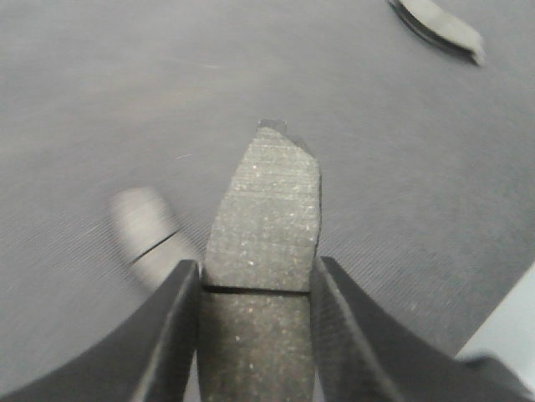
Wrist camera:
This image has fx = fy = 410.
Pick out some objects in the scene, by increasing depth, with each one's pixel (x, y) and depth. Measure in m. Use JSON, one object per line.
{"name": "gray and black object", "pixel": [361, 353], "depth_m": 0.075}
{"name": "beige oblong object", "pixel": [141, 219], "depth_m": 0.315}
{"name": "beige oblong object", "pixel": [445, 26], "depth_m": 0.398}

